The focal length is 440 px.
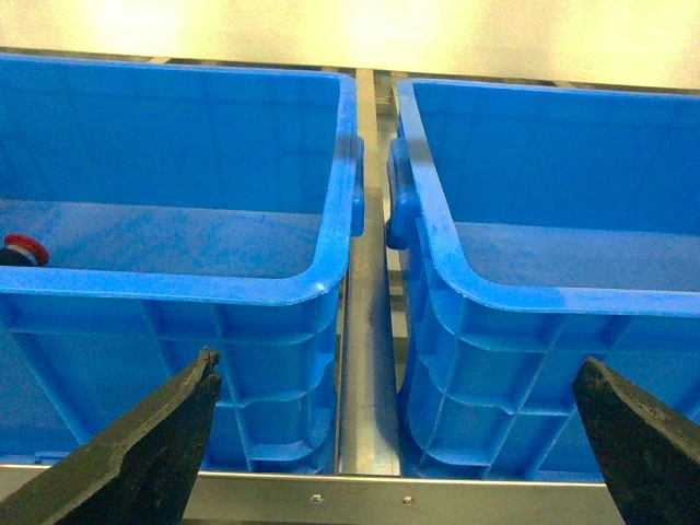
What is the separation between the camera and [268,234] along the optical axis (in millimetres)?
476

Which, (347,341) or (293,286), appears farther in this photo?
(347,341)

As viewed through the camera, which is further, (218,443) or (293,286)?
(218,443)

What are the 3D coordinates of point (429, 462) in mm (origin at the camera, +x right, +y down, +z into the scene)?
(43, 116, 269)

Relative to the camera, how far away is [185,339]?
0.608 feet

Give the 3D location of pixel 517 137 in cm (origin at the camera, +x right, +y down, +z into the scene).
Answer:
(16.4, -14.0, 45.4)

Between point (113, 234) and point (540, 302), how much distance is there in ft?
1.464

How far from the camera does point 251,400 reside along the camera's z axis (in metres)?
0.220

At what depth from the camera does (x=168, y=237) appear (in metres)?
0.468

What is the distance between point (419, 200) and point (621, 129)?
33.2 cm

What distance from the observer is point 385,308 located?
0.391 metres

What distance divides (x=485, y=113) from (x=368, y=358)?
0.891 ft

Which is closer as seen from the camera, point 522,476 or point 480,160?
point 522,476

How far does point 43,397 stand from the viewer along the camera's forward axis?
0.224 meters

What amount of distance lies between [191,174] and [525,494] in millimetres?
427

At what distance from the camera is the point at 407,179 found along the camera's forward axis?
0.947 ft

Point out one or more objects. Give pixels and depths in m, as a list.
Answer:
- blue box (175, 286): 0.170 m
- red button (23, 249): 0.392 m

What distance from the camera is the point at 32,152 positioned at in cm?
46.4
